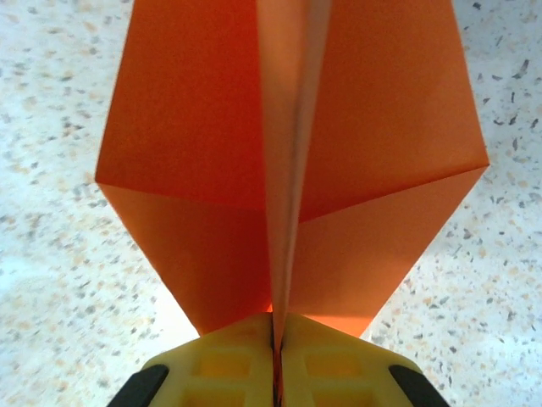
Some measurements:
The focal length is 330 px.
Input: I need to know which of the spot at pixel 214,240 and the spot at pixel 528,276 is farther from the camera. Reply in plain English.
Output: The spot at pixel 528,276 is deeper.
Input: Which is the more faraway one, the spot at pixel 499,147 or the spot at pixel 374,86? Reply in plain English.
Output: the spot at pixel 499,147
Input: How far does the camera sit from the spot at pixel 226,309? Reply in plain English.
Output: Roughly 3.8 in.
